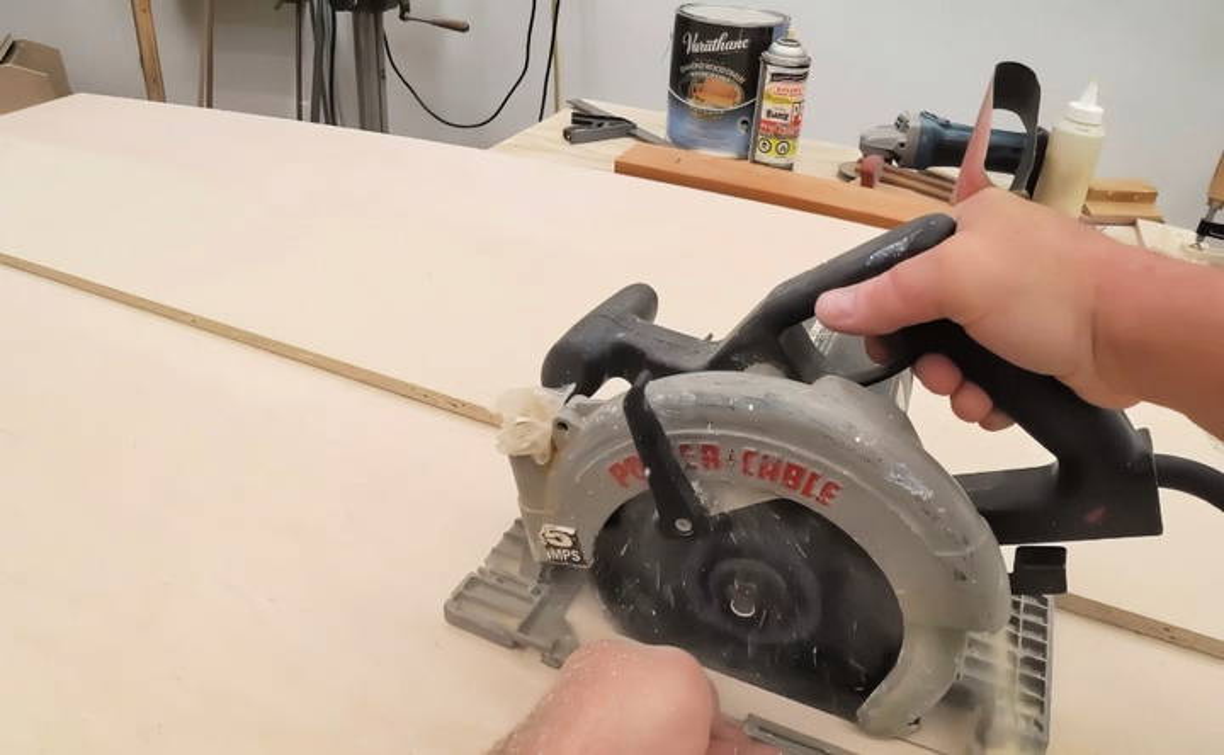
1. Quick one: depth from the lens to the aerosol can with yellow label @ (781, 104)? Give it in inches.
About 70.1 inches
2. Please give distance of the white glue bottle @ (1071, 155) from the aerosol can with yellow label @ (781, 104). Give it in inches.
About 15.6 inches
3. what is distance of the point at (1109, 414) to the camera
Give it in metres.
About 0.893 metres
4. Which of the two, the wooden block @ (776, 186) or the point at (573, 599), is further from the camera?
The wooden block @ (776, 186)
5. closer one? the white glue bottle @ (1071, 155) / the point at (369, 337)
The point at (369, 337)
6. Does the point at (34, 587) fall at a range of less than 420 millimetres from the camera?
Nope
